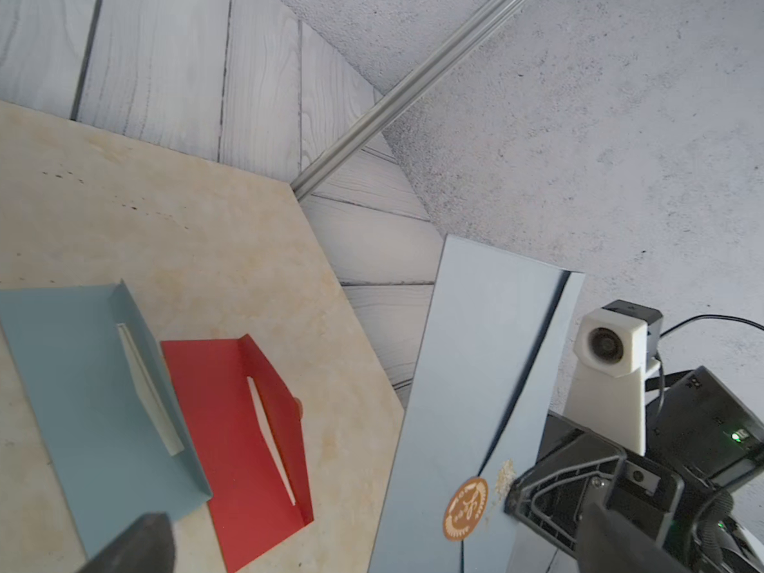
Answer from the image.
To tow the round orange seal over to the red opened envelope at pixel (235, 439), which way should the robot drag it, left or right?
Left

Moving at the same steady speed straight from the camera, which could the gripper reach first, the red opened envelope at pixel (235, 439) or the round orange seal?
The round orange seal

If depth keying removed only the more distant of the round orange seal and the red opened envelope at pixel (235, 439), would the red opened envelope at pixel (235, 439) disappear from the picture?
Yes

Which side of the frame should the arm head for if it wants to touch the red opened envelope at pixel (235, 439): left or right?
Left

